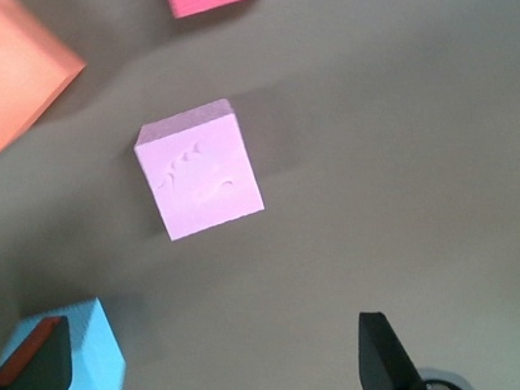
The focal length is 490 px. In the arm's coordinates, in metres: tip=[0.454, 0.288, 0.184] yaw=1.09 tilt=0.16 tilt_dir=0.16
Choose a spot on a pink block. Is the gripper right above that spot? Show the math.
Pink block: pixel (191, 155)
Going straight down, the gripper lands at: (204, 192)
Offset right in the picture ~ -0.007 m
Offset up in the picture ~ 0.024 m
Picture right, in the arm's axes = (cos(yaw), sin(yaw)) = (cos(1.09), sin(1.09)) = (0.462, 0.887)
Picture up, in the arm's axes = (-sin(yaw), cos(yaw)) = (-0.887, 0.462)
Move = offset right * picture right + offset up * picture up = -0.007 * (0.462, 0.887) + 0.024 * (-0.887, 0.462) = (-0.025, 0.005) m
Goal = tip + move = (0.454, 0.288) + (-0.025, 0.005) = (0.429, 0.293) m
Distance to move = sqrt((-0.025)**2 + 0.005**2) = 0.025 m
Lined up (within 0.02 m)? 0.025 >= 0.02, so no
